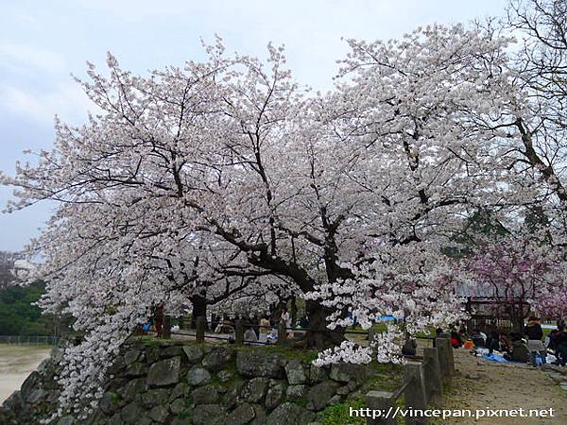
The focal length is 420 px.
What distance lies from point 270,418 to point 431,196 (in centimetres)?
486

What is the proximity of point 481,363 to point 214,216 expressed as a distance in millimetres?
8111

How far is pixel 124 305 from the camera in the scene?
7855 millimetres

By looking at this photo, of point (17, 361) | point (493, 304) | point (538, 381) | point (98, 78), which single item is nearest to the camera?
point (98, 78)

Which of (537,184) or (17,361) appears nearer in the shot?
(537,184)

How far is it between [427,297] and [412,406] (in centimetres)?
204

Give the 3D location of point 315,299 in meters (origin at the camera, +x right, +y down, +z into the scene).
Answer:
(0.59, 1.64, 7.80)

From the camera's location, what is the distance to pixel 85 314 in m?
7.72

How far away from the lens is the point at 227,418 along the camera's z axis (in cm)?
761

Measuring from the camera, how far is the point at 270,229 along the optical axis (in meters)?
7.62

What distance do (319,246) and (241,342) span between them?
2.64 meters

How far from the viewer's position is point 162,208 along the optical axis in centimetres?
708

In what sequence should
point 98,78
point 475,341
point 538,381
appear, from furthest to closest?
1. point 475,341
2. point 538,381
3. point 98,78

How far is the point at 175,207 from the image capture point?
7.03m

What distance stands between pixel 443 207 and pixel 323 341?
361 centimetres

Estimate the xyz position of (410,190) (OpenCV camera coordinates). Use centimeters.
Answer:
(232, -41, 759)

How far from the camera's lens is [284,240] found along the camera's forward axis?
9445 millimetres

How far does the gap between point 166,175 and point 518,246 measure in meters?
7.90

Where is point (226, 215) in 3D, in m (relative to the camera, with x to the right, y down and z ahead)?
(-1.01, 0.06, 7.32)

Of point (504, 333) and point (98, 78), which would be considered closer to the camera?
point (98, 78)

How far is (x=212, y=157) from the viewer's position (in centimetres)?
788

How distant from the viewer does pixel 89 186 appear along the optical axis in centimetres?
715

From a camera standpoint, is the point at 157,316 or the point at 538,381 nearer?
the point at 538,381
